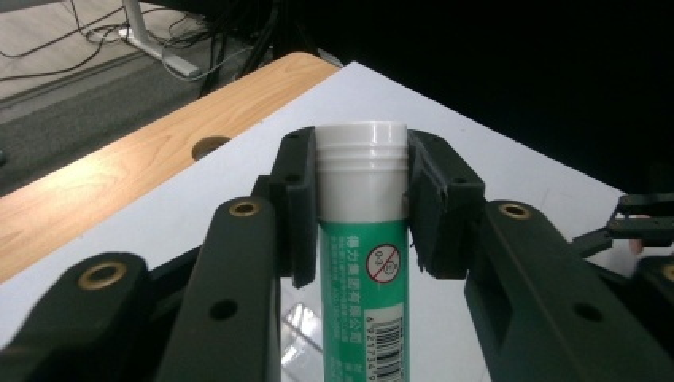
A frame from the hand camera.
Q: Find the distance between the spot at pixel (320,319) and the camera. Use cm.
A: about 25.1 cm
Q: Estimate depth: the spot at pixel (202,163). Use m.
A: about 0.329 m
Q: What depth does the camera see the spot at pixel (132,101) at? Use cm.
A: about 131.1 cm
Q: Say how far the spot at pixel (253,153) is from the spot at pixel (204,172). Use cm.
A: about 5.1 cm
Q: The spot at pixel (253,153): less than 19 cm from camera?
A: no
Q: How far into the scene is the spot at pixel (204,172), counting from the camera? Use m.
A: about 0.322 m
